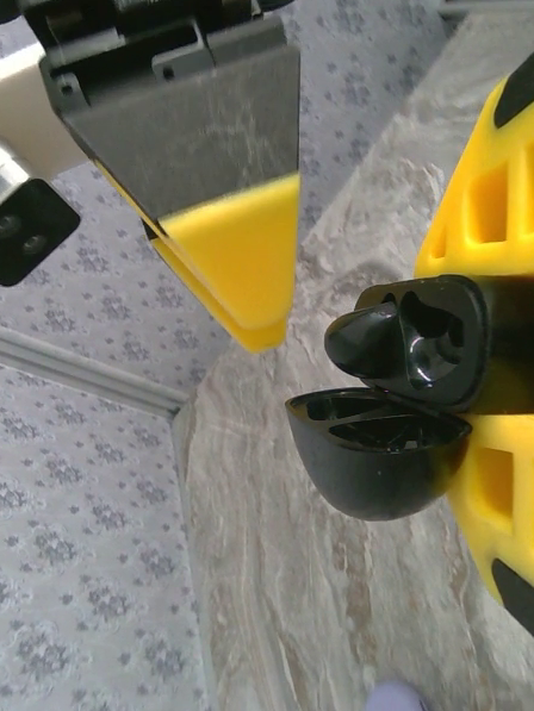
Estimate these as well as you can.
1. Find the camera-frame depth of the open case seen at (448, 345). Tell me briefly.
7.4 centimeters.
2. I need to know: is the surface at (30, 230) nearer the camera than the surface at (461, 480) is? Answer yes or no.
No.
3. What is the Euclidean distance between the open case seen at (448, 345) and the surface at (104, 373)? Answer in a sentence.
It's about 78.8 centimeters.
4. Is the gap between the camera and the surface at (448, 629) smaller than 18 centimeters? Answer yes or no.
No.
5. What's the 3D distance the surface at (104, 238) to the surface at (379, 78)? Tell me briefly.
Approximately 45.2 centimeters.
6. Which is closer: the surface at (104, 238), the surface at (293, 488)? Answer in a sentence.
The surface at (293, 488) is closer to the camera.
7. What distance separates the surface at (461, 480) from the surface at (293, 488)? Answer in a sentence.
It's about 44.3 centimeters.
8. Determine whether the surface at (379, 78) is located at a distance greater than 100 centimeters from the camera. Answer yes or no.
No.
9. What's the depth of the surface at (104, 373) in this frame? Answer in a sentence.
That's 79.9 centimeters.
